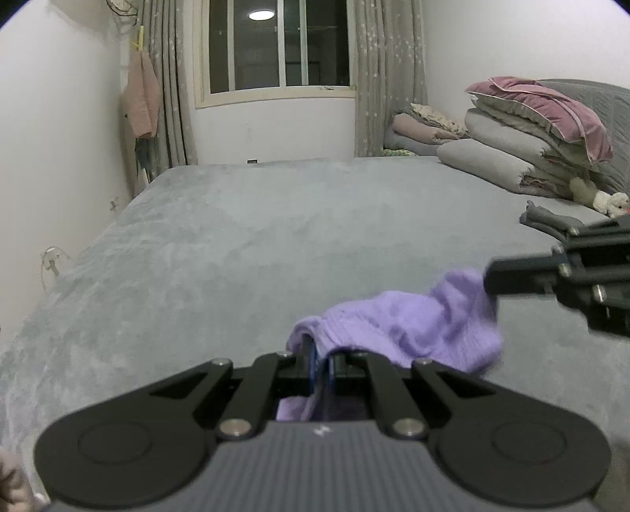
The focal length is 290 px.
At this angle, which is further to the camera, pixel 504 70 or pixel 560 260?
pixel 504 70

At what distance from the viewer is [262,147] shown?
93.02 inches

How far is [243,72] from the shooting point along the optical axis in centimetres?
212.2

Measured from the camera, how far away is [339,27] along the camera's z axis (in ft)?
6.936

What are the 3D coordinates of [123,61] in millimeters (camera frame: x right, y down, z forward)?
(-1708, -1784, 1577)

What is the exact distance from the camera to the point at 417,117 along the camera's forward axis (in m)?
2.065

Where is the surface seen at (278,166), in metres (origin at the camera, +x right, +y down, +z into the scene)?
(-0.198, -0.462, 1.256)

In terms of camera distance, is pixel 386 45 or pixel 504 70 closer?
pixel 504 70

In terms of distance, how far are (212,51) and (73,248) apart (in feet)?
6.600

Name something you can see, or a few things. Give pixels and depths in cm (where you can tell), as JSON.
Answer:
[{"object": "small plush toy", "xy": [606, 201]}, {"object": "pink garment", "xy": [142, 102], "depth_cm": 157.2}, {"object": "folded grey cloth", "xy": [551, 221], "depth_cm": 59.4}, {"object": "dark window", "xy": [273, 47]}, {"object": "purple garment", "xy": [398, 327]}]

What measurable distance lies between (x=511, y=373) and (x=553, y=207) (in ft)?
2.983

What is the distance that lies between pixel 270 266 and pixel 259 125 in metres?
2.242

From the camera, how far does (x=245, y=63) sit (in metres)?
2.087

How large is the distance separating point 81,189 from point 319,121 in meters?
1.997

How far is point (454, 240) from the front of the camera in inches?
21.27

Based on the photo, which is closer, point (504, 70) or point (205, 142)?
point (504, 70)

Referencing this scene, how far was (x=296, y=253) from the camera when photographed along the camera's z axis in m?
0.490

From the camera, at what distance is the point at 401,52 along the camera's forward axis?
82.93 inches
